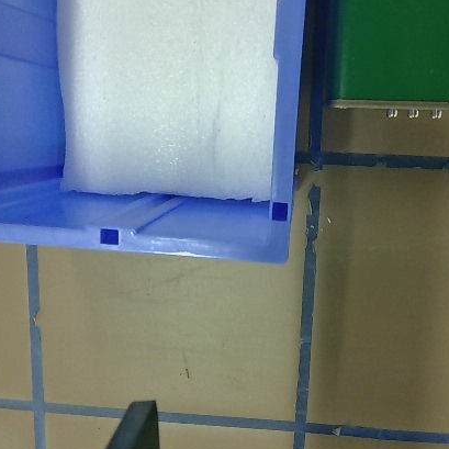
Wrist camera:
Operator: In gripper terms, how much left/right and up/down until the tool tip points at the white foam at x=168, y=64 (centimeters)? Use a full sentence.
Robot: Aligning the claw with the white foam at x=168, y=64 in the end effector's frame takes 8.9 centimetres to the left and 15.6 centimetres up.
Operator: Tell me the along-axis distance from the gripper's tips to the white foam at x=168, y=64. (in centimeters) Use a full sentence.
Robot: Measured along the approach axis, the fingertips are short of the white foam at x=168, y=64 by 23.8 centimetres.
